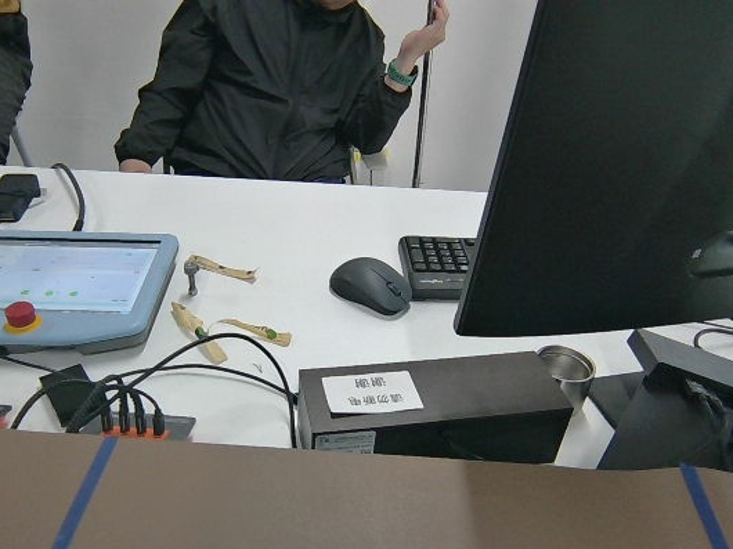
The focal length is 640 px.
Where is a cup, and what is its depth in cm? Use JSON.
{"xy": [573, 369], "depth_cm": 62.7}
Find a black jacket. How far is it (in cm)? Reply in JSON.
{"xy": [266, 89], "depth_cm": 144.9}
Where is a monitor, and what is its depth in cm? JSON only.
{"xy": [621, 224], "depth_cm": 45.2}
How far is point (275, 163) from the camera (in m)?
1.462
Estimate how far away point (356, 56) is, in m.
1.518
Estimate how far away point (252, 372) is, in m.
0.669
